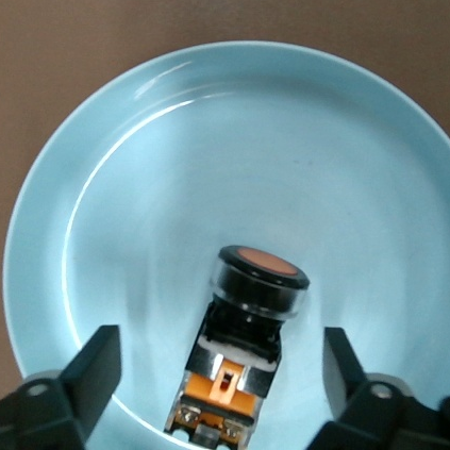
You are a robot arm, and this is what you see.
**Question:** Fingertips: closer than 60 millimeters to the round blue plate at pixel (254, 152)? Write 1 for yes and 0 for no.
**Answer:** 0

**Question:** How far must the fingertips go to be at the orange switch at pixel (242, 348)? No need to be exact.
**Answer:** 0.03 meters.

